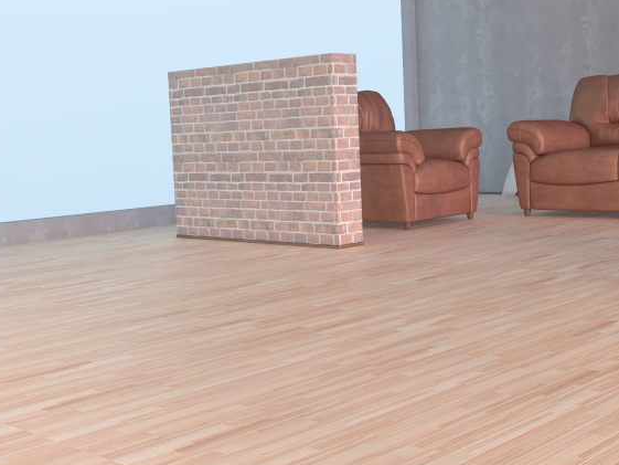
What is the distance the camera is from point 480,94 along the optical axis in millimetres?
8911

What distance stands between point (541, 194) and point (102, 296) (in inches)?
140

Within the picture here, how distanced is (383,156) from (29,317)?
118 inches

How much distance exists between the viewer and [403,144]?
6.03 meters

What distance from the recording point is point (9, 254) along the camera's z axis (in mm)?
5761

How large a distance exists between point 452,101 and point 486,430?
730 centimetres

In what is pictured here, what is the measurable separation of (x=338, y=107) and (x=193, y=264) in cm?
117

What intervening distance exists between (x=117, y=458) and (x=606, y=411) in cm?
107

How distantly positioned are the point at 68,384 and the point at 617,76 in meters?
5.48

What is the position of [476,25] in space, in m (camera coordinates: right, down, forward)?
(1.51, -1.87, 8.87)

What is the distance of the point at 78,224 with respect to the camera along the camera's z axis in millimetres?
6729

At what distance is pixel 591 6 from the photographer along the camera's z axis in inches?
318

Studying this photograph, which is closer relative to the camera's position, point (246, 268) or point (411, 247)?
point (246, 268)

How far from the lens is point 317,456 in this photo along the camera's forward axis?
6.43 feet

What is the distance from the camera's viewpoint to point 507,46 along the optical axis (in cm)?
867

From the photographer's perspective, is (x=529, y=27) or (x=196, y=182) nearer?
(x=196, y=182)

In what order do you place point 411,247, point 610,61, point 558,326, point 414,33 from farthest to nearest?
point 414,33 > point 610,61 > point 411,247 > point 558,326

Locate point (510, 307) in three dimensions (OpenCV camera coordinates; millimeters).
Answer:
(706, 264, 3441)

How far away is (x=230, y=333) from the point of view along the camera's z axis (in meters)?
3.21

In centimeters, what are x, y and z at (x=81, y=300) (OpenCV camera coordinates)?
(-93, 28, 399)

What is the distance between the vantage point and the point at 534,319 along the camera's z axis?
3.21 meters

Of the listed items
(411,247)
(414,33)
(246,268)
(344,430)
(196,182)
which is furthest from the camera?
(414,33)
